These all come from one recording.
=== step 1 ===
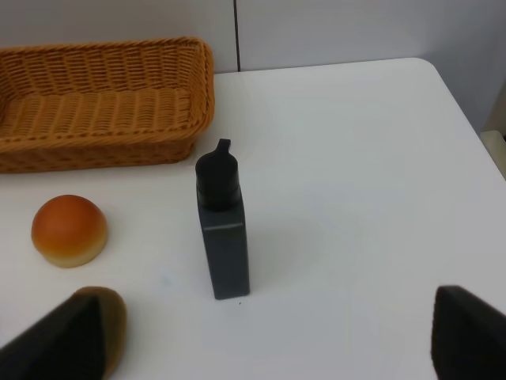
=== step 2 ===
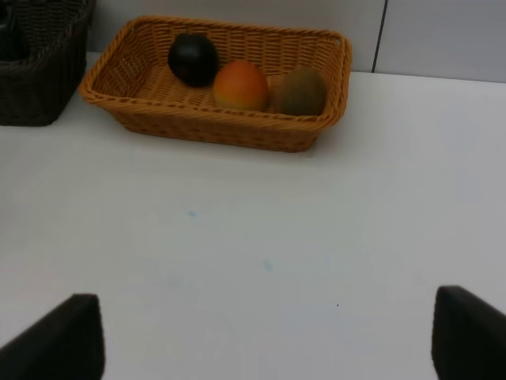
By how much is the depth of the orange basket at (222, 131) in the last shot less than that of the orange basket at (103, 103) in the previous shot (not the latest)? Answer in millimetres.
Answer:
105
